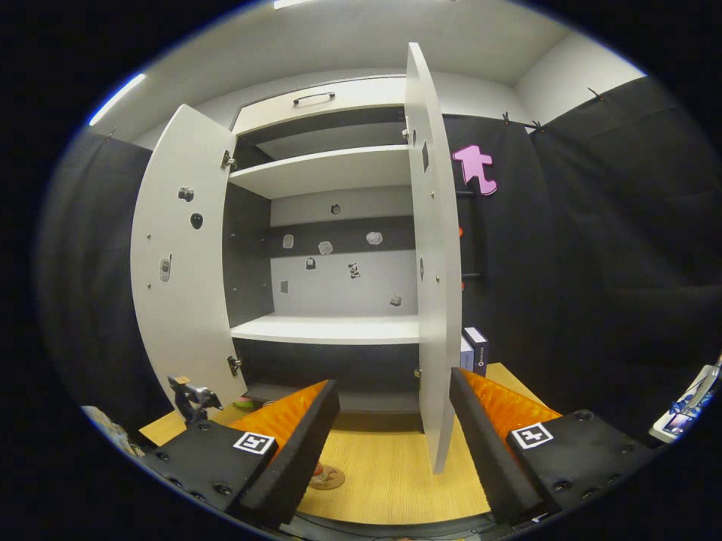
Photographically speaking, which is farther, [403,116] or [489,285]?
[489,285]

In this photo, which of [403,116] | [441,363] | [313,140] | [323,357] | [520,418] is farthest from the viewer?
[323,357]

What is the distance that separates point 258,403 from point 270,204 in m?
0.75

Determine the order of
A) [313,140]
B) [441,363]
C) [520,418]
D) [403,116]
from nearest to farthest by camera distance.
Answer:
[520,418]
[441,363]
[403,116]
[313,140]

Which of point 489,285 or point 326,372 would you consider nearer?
point 326,372

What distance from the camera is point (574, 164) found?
650 millimetres

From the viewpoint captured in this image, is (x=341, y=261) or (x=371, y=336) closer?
(x=371, y=336)

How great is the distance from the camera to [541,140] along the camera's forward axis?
0.80 m

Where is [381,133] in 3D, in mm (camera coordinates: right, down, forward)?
(49, -467, 614)

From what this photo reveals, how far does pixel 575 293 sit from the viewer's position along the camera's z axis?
0.72m

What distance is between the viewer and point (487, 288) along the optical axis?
0.87m

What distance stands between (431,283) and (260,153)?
72.9 cm

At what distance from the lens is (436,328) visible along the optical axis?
26.7 centimetres

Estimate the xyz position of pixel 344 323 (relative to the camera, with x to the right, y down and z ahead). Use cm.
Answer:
(-4.9, 16.6, 65.1)

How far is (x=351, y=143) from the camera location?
0.68 metres

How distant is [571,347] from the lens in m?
0.70

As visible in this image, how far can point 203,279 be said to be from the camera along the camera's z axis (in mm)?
467

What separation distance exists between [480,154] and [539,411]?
1137mm

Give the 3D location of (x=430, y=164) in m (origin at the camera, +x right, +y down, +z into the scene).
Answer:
(0.074, -0.135, 0.235)

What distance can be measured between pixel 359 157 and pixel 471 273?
25.84 inches

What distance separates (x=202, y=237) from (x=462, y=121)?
120.6 cm

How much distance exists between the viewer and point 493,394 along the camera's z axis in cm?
9.6

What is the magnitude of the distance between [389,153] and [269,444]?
56.7 cm
